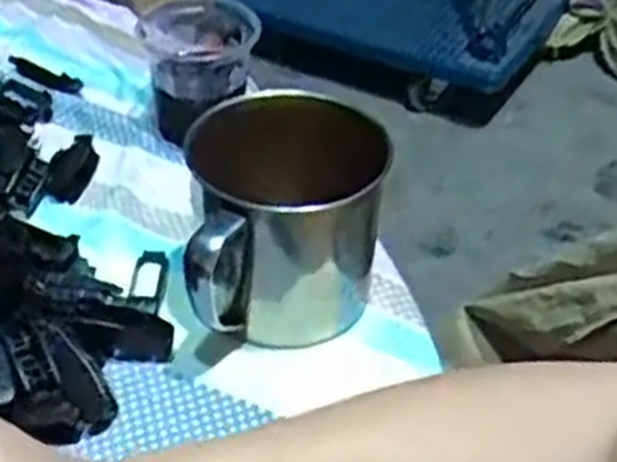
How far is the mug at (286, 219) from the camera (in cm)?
44.1
